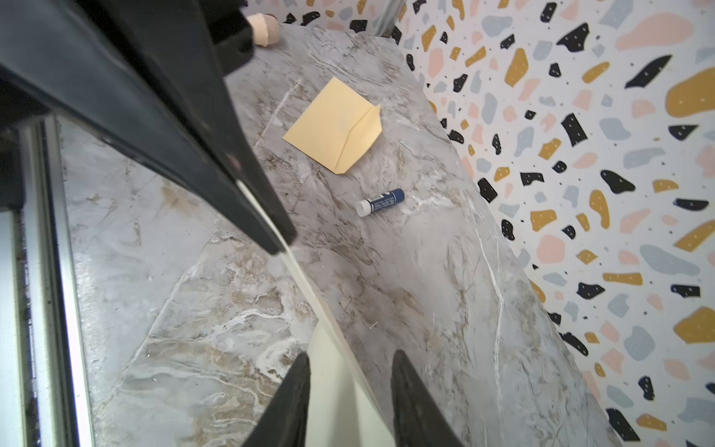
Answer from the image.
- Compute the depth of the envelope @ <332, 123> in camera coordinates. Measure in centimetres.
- Somewhere near 49.9 centimetres.
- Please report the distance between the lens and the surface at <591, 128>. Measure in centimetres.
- Around 44.1 centimetres.
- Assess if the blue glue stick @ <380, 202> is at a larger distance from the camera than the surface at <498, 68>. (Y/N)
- N.
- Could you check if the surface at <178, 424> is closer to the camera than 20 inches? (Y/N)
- Y.
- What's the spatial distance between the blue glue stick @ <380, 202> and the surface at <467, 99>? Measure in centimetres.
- Approximately 37.6 centimetres.
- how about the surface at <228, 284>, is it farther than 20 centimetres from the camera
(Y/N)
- Y.
